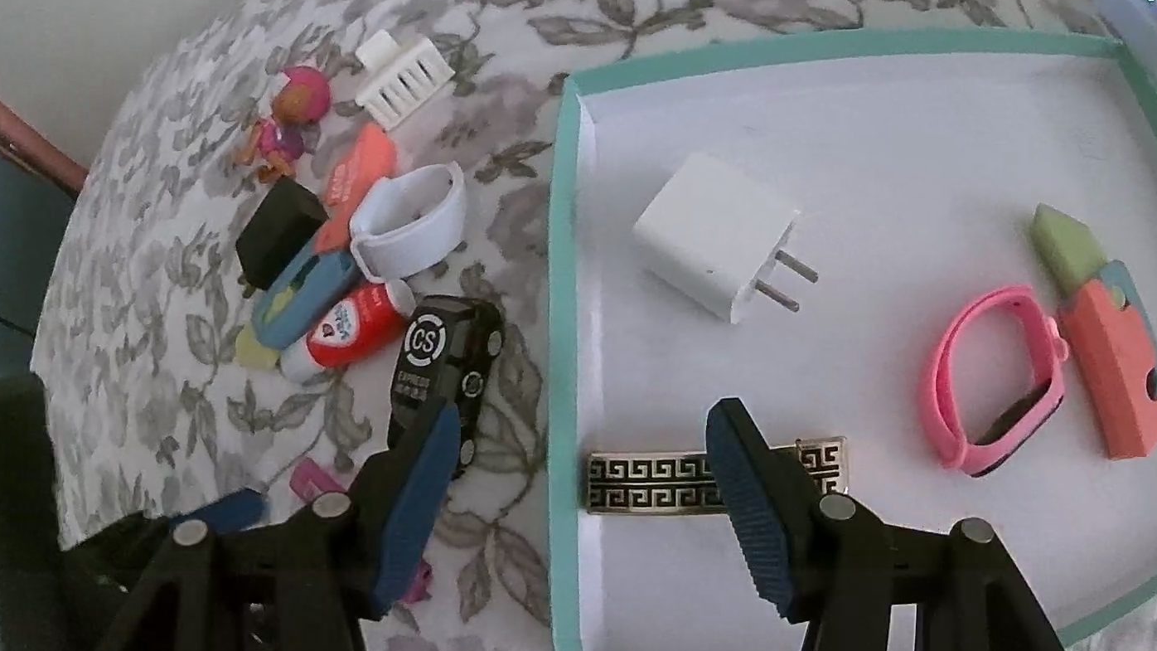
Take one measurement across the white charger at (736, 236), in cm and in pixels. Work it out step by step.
Physical span ≈ 4.4 cm
Opposite edges: (694, 299), (769, 188)
Span in the image = √((769 − 694)² + (299 − 188)²) = 134 px
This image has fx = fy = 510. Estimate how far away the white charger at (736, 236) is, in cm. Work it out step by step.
Distance = focal length × physical span ÷ span in the image = 510 × 4.4 ÷ 134 = 16.7 cm
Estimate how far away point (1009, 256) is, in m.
0.140
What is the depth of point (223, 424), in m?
0.230
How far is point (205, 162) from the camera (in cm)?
34.3
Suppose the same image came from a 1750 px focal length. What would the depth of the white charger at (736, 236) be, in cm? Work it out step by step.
Distance = focal length × physical span ÷ span in the image = 1750 × 4.4 ÷ 134 = 57.5 cm
